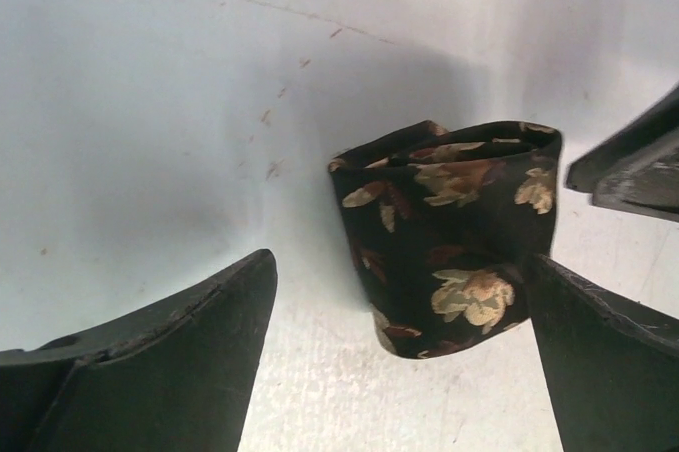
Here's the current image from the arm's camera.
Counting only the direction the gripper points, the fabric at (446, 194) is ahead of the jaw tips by 0.5 in.
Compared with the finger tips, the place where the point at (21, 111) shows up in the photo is higher.
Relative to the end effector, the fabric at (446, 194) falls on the right.
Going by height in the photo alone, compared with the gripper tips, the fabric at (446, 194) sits higher.
